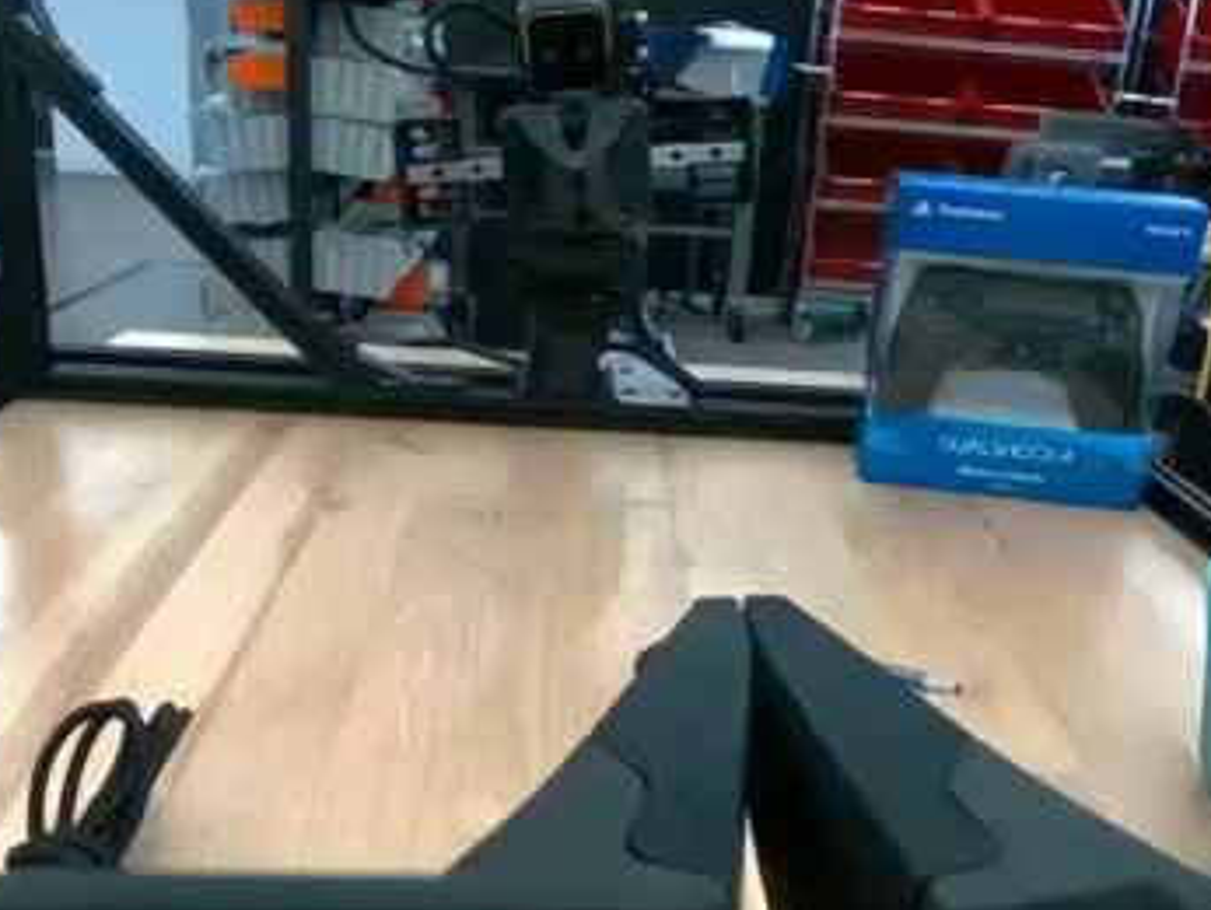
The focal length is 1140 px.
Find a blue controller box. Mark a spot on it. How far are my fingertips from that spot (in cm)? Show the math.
Where the fingertips would meet: pixel (732, 641), depth ≈ 10.9 cm
Blue controller box: pixel (1034, 267), depth ≈ 63.5 cm
Forward = object depth - fingertip depth = 63.5 - 10.9 = 52.6 cm
Right of the fingertips ≈ 22.0 cm
Down from the fingertips ≈ -11.9 cm
Total distance = sqrt(forward^2 + right^2 + down^2) = sqrt(52.6^2 + 22.0^2 + (-11.9)^2) = 58.2 cm
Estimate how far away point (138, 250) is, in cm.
428.2
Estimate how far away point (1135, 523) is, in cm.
65.5
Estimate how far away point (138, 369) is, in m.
0.745
